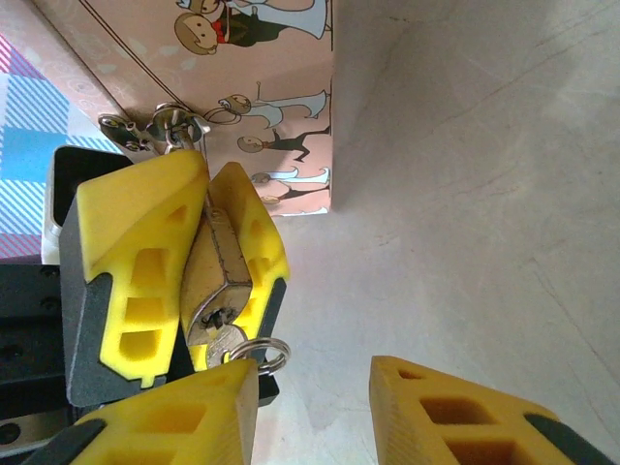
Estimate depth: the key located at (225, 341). 112 millimetres.
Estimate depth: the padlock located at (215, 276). 93 millimetres.
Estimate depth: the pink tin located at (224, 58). 111 millimetres.
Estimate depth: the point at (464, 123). 145 millimetres.
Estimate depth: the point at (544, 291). 112 millimetres.
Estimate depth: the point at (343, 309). 225 millimetres.
